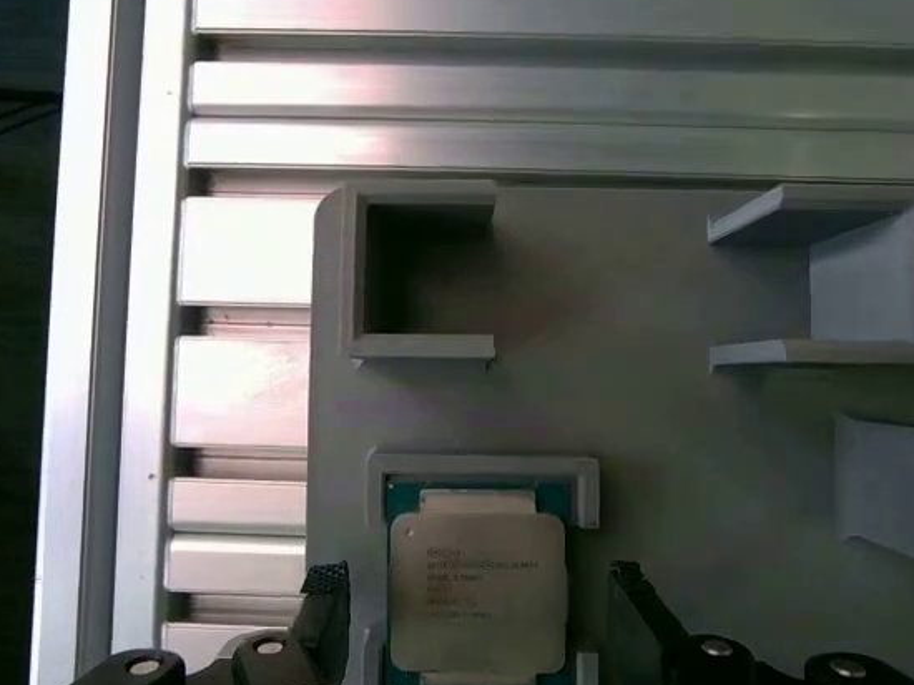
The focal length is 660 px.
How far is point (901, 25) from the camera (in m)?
0.19
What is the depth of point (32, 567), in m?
1.01
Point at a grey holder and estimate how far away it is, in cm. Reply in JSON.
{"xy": [863, 238], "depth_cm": 15.4}
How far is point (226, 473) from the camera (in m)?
0.19
